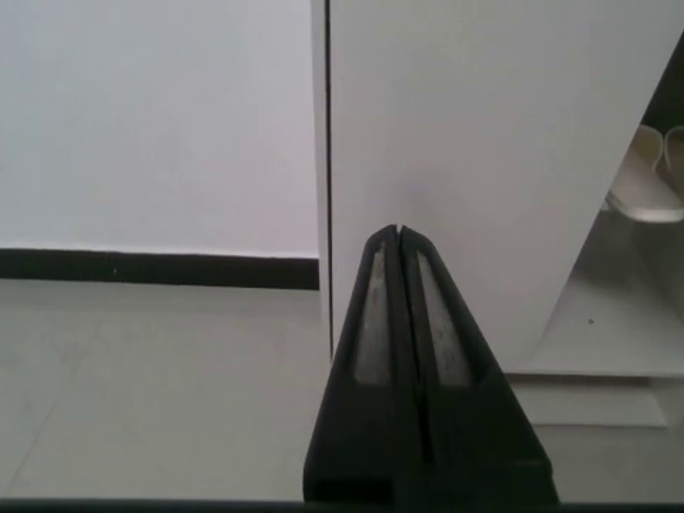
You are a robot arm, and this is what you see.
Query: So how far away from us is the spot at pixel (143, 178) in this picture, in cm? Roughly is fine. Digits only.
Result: 65
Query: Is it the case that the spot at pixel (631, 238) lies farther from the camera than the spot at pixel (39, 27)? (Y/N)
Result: Y
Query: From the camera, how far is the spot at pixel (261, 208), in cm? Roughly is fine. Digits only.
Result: 68
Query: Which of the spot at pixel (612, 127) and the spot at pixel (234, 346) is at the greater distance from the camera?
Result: spot at pixel (234, 346)
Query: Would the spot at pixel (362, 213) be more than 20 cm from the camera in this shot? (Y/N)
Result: Y
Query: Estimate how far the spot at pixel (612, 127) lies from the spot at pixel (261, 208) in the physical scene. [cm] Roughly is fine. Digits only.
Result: 47
